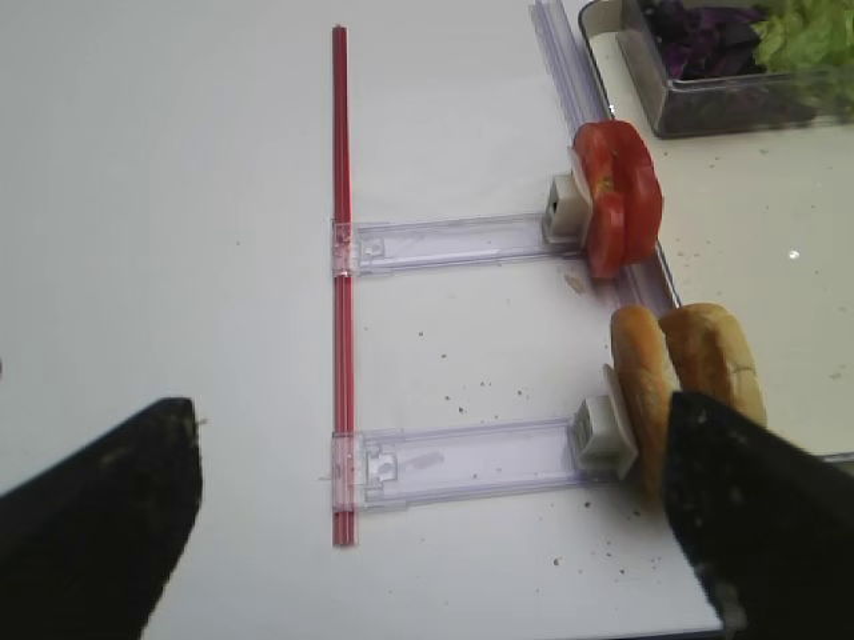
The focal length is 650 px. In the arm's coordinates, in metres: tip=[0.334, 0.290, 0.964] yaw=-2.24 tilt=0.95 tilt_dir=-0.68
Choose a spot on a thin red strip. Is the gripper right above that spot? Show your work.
Thin red strip: at (344, 394)
Going straight down, the gripper lands at: (426, 606)
Offset right in the picture ≈ -0.043 m
Offset up in the picture ≈ 0.105 m
Picture right, in the arm's axes = (cos(yaw), sin(yaw)) = (cos(-2.24), sin(-2.24)) = (-0.620, -0.784)
Picture up, in the arm's axes = (-sin(yaw), cos(yaw)) = (0.784, -0.620)
Move = offset right × picture right + offset up × picture up = -0.043 × (-0.620, -0.784) + 0.105 × (0.784, -0.620) = (0.109, -0.031) m
New position = tip + move = (0.334, 0.290) + (0.109, -0.031) = (0.443, 0.259) m
Length of the move = √(0.109² + (-0.031)²) = 0.113 m
Lined up (within 0.02 m)? 0.113 ≥ 0.02, so no
